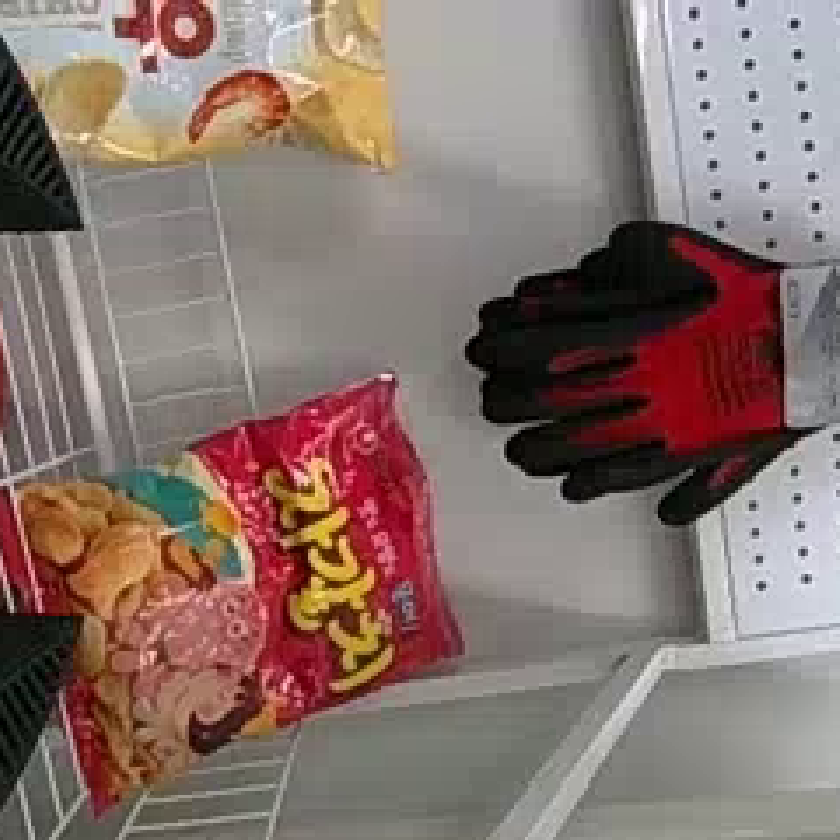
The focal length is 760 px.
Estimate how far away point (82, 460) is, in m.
0.47
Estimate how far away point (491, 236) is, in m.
0.45
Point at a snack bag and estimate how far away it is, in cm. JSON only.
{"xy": [239, 558], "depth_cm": 38.9}
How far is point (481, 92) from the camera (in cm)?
44.0
